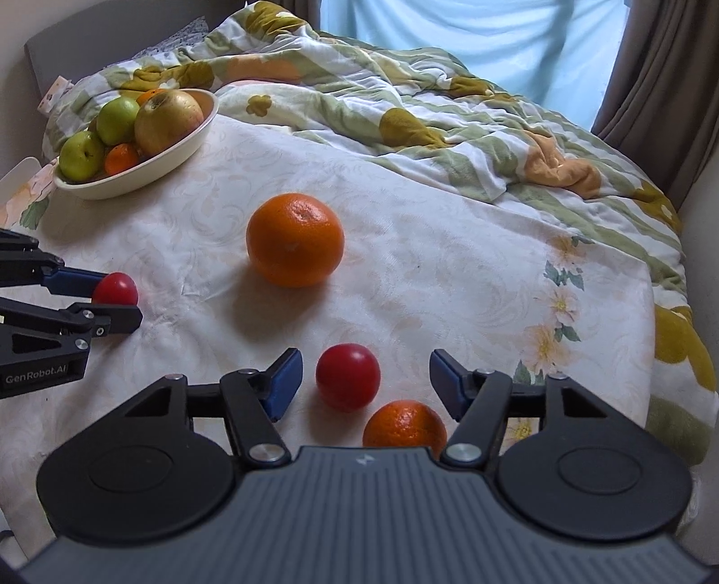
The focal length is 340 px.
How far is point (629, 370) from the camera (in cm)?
16.0
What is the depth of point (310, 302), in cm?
19.2
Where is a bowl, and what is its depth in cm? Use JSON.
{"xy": [153, 169], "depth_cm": 22.9}
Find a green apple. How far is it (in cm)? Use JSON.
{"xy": [116, 118], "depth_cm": 23.0}
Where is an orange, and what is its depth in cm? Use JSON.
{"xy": [295, 236], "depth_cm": 17.1}
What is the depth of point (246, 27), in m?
0.86
